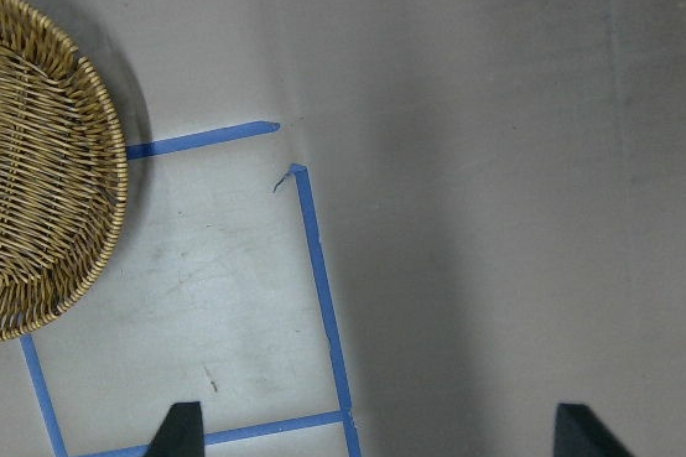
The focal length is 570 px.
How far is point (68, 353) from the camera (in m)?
0.45
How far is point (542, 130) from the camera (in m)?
0.42
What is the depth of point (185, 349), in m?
0.45
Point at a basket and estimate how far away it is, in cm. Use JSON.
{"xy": [19, 156], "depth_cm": 41.3}
